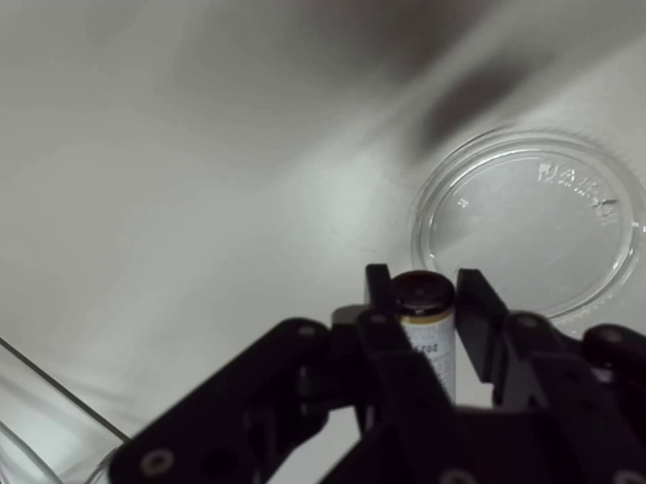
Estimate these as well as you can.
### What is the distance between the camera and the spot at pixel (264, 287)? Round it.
12 inches

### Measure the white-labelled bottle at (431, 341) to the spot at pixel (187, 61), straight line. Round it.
7 inches

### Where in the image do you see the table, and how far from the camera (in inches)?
(173, 202), 12 inches

